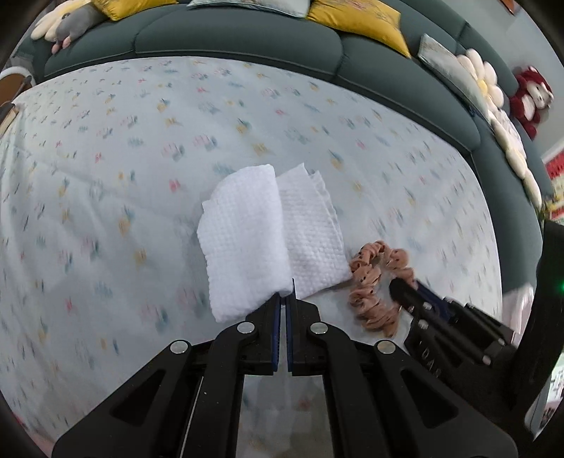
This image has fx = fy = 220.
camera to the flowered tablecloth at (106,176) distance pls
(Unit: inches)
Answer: roughly 5.6 inches
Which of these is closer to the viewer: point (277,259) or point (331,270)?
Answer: point (277,259)
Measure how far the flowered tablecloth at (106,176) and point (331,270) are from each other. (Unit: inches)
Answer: roughly 8.1 inches
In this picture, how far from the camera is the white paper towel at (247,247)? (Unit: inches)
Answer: roughly 5.1 inches
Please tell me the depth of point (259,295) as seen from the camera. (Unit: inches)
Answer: roughly 4.5 inches
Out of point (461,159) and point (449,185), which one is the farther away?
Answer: point (461,159)
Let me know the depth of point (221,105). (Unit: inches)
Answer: roughly 7.8 inches
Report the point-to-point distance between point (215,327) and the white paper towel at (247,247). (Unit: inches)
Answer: roughly 2.3 inches
